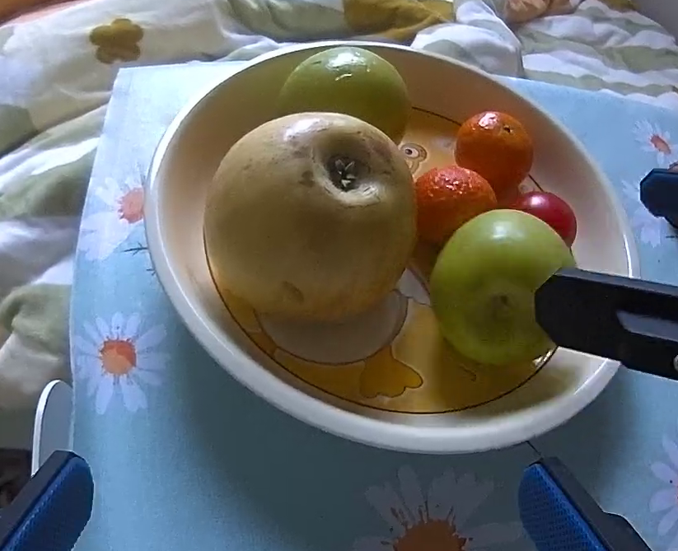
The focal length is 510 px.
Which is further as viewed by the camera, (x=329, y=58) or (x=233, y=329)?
(x=329, y=58)

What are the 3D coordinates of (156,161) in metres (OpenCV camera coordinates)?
(-0.066, -0.043, 0.176)

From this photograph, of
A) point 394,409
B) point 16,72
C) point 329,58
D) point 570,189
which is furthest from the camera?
point 16,72

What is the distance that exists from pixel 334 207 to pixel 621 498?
0.528 feet

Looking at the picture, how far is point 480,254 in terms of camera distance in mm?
157

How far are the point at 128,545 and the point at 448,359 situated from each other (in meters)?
0.130

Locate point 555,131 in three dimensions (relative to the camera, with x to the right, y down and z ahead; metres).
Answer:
(0.107, -0.072, 0.228)

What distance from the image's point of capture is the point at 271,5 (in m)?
0.598

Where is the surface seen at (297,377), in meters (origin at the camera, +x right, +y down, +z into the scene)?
(-0.014, 0.034, 0.168)

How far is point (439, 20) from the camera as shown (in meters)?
0.622

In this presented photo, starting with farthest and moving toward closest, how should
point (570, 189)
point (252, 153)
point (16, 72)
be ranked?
point (16, 72) → point (570, 189) → point (252, 153)

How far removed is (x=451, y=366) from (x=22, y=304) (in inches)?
13.40

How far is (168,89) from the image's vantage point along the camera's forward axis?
257mm

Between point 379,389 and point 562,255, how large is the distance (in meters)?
0.077

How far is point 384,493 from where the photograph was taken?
0.160 meters

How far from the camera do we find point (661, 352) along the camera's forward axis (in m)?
0.086

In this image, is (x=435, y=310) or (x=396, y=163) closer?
(x=396, y=163)

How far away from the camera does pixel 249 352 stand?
15.8 centimetres

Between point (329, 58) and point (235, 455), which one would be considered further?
point (329, 58)

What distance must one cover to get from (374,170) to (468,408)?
86 millimetres

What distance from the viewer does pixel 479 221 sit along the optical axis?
6.54 inches

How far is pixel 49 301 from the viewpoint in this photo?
0.352m
